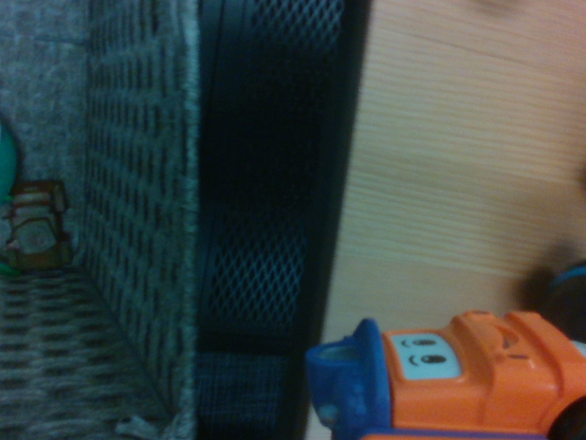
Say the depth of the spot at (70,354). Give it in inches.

16.5

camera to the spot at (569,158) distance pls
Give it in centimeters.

27.5

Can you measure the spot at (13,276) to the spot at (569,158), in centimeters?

45.5

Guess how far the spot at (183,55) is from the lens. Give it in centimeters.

31.5

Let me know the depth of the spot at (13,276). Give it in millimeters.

549

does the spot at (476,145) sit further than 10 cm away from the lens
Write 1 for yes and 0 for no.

1

